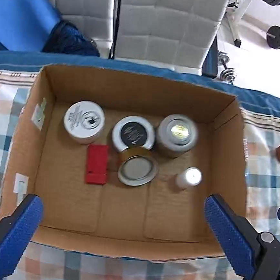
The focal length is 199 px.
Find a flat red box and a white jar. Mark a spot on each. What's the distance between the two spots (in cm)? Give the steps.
Flat red box: pixel (96, 163), depth: about 33.9 cm
White jar: pixel (84, 121), depth: about 32.9 cm
Gap in the image plane: about 7.4 cm
Depth gap = 33.9 - 32.9 = 1.0 cm
Total distance = sqrt(gap in the image plane^2 + depth gap^2) = sqrt(7.4^2 + 1.0^2) = 7.5 cm
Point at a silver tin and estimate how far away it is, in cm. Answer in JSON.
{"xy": [177, 134], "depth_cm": 31.9}
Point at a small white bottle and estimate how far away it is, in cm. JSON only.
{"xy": [188, 177], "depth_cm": 30.9}
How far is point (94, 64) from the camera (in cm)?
41.7
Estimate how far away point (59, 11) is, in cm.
72.1
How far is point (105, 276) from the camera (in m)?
0.285
